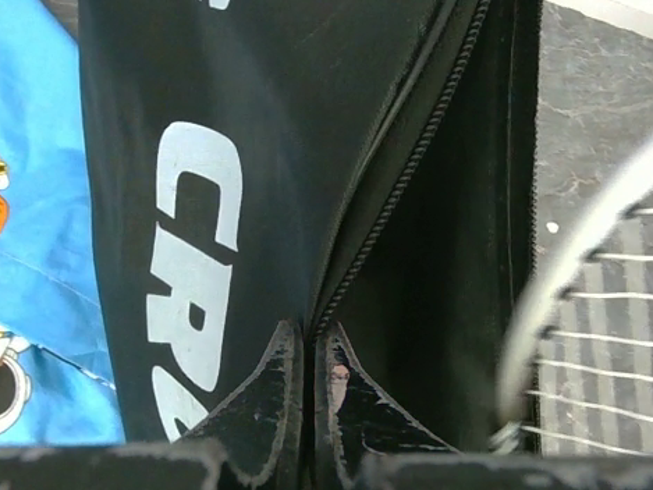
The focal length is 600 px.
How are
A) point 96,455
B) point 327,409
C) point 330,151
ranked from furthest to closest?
point 330,151 > point 327,409 > point 96,455

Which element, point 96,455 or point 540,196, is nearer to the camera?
point 96,455

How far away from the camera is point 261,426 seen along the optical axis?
83mm

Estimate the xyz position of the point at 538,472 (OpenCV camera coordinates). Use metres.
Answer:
(0.012, 0.012, 0.033)

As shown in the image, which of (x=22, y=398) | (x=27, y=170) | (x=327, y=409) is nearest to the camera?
(x=327, y=409)

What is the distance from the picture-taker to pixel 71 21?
32.9 centimetres

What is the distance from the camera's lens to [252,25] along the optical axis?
0.492 feet

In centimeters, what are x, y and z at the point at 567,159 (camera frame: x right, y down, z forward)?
(15.1, -5.4, 38.1)

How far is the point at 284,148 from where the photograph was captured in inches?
5.74

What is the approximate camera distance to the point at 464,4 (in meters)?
0.108

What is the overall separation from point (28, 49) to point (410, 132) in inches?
10.14

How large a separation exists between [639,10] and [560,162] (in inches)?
5.07

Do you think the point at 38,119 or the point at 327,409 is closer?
the point at 327,409

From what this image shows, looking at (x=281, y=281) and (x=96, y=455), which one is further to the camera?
(x=281, y=281)

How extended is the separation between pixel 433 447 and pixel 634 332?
1.129ft

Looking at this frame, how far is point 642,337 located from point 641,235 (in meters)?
0.064

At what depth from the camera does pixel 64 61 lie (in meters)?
0.301

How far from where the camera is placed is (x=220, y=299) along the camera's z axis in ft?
0.593

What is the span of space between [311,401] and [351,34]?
0.075 metres

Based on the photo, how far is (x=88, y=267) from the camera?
27.7cm

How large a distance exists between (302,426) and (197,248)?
11.1 centimetres

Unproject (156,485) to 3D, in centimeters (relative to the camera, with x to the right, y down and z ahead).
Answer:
(-0.9, 1.3, 3.2)

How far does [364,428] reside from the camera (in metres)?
0.082
